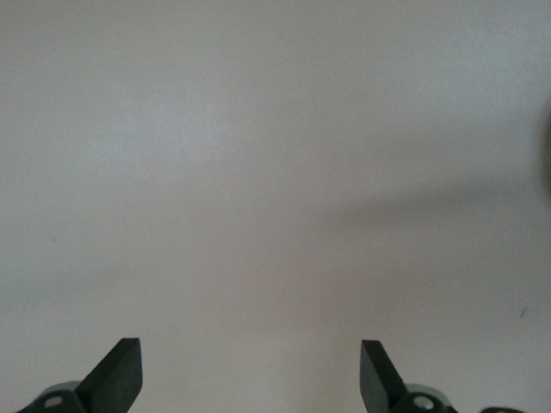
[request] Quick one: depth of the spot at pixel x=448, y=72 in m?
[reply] 0.519 metres
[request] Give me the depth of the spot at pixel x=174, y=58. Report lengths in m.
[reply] 0.533 metres
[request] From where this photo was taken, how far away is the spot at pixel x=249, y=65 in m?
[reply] 0.529 metres
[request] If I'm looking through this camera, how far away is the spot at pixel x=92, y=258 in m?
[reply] 0.597 metres
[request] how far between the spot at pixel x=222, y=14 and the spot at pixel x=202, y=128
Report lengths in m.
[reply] 0.155 metres
